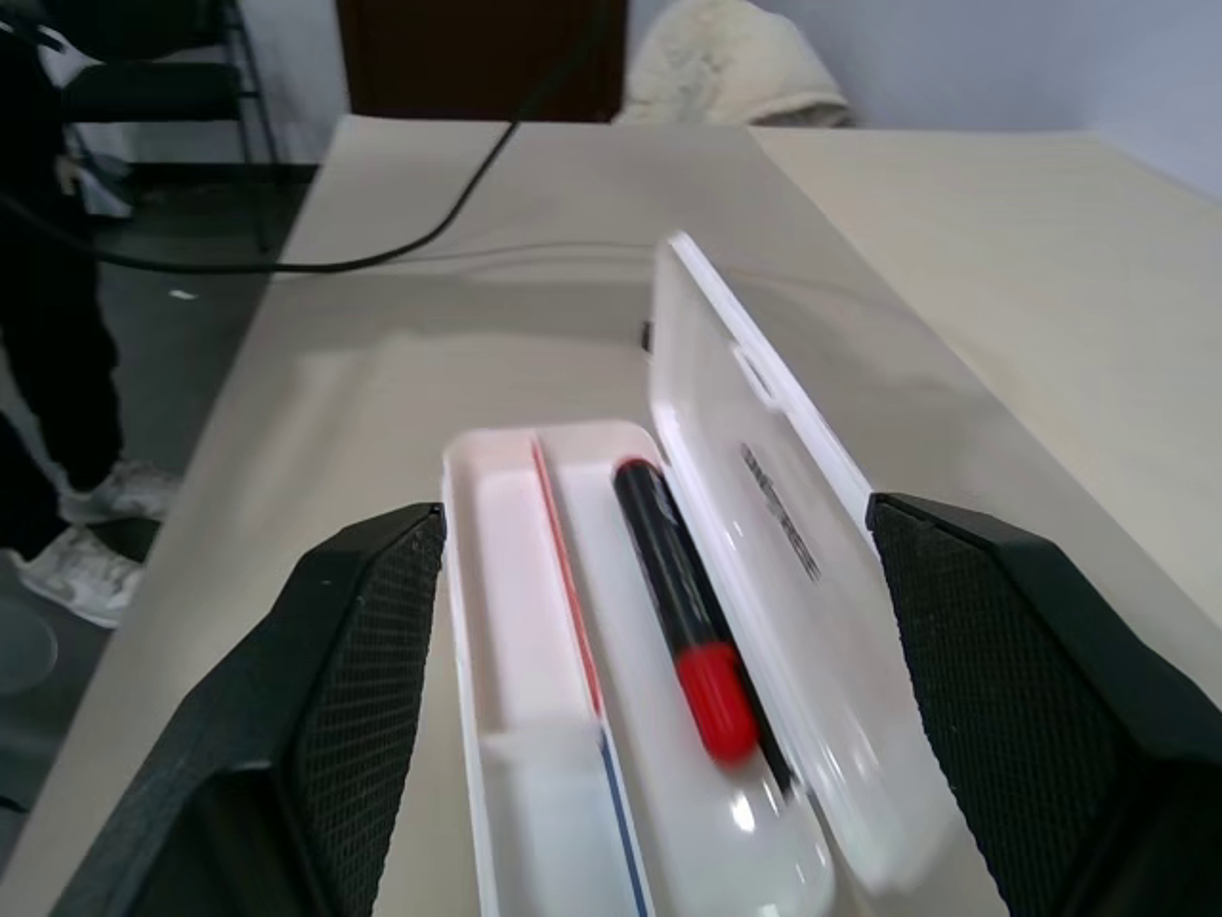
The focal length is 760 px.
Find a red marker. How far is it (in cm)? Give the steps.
Location: (686, 602)
Edges: (659, 622), (713, 601)
Span in the image = √((713 - 659)² + (622 - 601)²) = 58 px
Real span ≈ 1.9 cm
Distance = focal length · real span / span in the image = 760 · 1.9 / 58 = 24.9 cm
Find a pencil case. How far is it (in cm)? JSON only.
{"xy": [575, 633], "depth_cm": 25.8}
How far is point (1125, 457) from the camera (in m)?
0.357
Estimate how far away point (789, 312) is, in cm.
43.9
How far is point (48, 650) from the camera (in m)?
0.378
